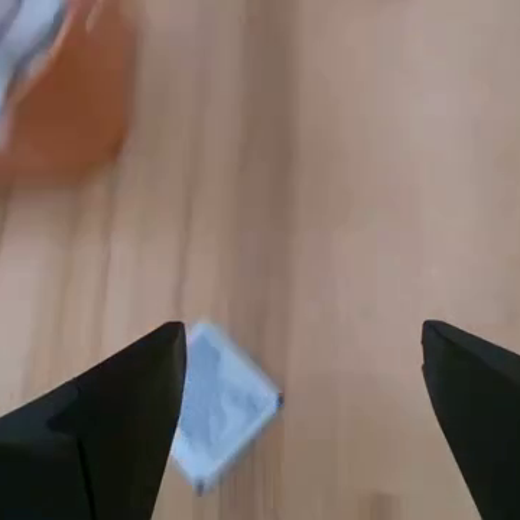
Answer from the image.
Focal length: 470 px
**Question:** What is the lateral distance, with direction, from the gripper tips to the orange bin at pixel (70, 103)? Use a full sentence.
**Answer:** Lining my fingers up with the orange bin takes a sideways move of 3.4 inches left.

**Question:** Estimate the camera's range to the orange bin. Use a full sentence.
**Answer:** Relative to the camera, the orange bin sits at a depth of 7.1 inches.

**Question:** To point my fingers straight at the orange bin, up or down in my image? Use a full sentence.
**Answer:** To face the orange bin head-on, the arm should shift in its camera frame up.

